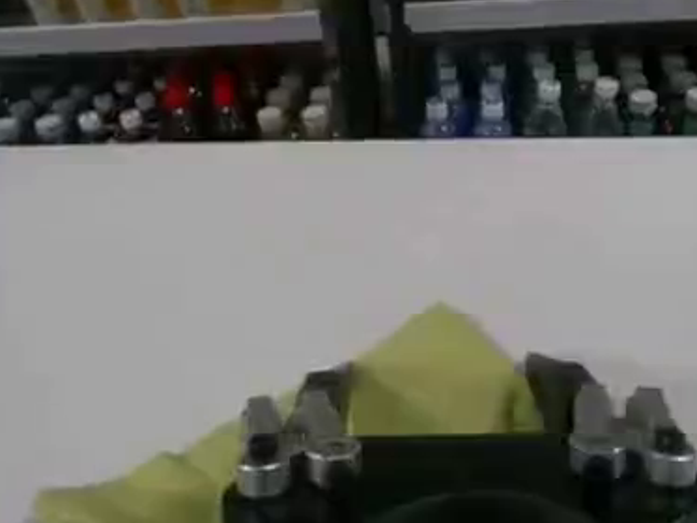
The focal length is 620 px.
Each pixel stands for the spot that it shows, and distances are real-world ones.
how far apart the spot at pixel column 60, row 503 and the spot at pixel column 10, row 475
A rough figure will do. Reply in plain English.
Answer:
The straight-line distance between the spot at pixel column 60, row 503 and the spot at pixel column 10, row 475 is 32mm.
Which of the spot at pixel column 286, row 75 or the spot at pixel column 86, row 316 is the shorter distance from the camera? Reply in plain English.
Answer:
Of the spot at pixel column 286, row 75 and the spot at pixel column 86, row 316, the lower depth value goes to the spot at pixel column 86, row 316.
Estimate the distance from the camera to the spot at pixel column 10, row 475. A rough figure will do. Reply in plain English.
Answer:
Looking through the camera, the spot at pixel column 10, row 475 is about 227mm away.
For this image, determine the depth of the spot at pixel column 60, row 503. A rough figure will do. Reply in plain English.
Answer:
Seen from the camera, the spot at pixel column 60, row 503 lies at a depth of 207mm.
